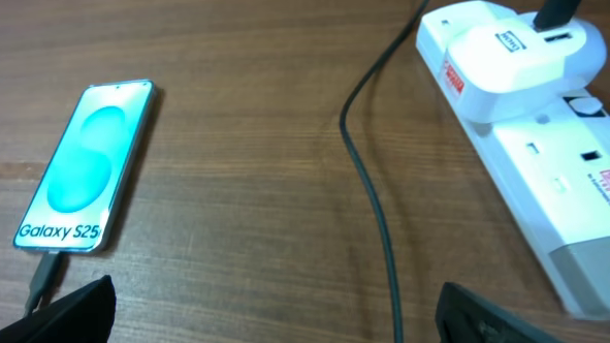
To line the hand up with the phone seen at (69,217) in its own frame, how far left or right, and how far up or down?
Left 138 mm / down 47 mm.
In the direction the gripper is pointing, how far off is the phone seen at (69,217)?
116 mm.
